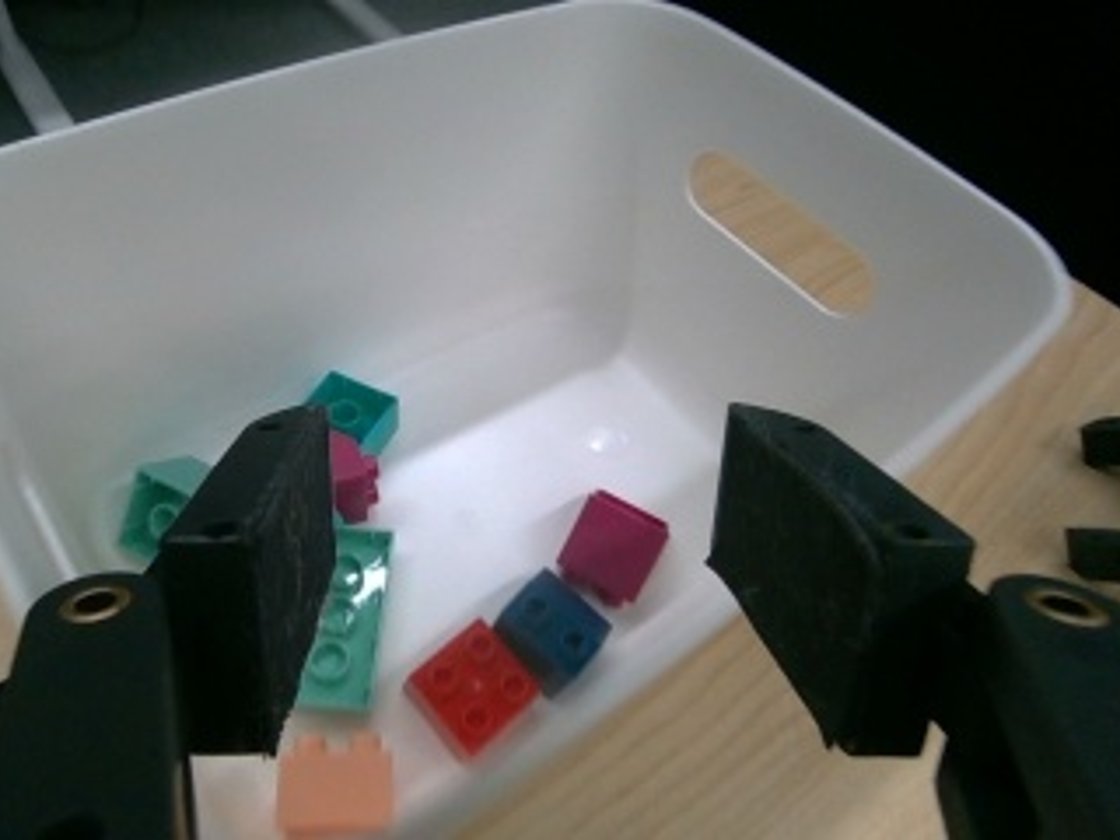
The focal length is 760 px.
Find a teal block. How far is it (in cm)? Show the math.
Position in the image: (334, 691)
Edges: (333, 708), (359, 531)
Size in pixels = √((359 - 333)² + (708 - 531)²) = 179 px
True size ≈ 6.0 cm
Depth = focal length × true size / size in pixels = 760 × 6.0 / 179 = 25.5 cm
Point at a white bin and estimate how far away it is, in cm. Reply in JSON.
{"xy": [397, 215], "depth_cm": 27.9}
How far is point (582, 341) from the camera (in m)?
0.356
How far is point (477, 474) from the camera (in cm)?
31.2
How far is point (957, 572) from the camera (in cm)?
6.9
